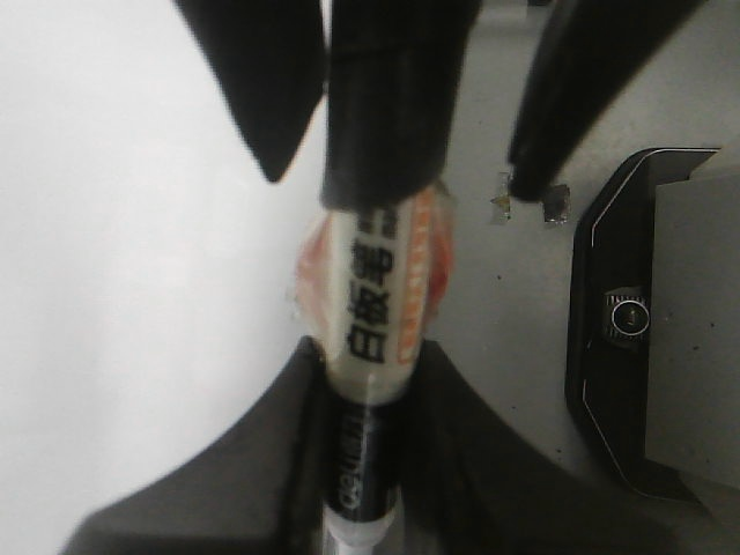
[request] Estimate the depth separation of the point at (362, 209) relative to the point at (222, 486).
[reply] By about 0.022m.
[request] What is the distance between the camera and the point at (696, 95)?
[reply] Roughly 0.936m from the viewpoint.
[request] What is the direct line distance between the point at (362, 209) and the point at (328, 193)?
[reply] They're about 0.007m apart.
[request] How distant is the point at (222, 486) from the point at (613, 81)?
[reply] The distance is about 0.068m.
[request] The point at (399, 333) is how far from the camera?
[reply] 0.102m or so.
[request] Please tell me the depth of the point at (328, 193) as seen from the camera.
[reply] Estimated at 0.092m.
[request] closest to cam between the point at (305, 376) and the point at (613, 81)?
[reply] It looks like the point at (613, 81) is nearer.
